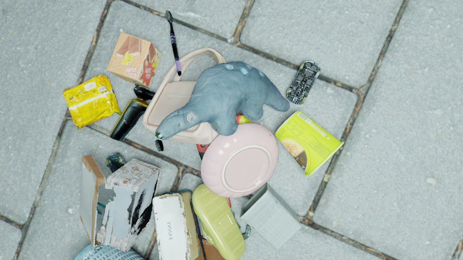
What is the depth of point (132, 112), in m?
0.79
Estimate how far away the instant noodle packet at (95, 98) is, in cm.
84.0
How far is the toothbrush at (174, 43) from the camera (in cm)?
79.2
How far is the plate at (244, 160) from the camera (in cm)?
73.8
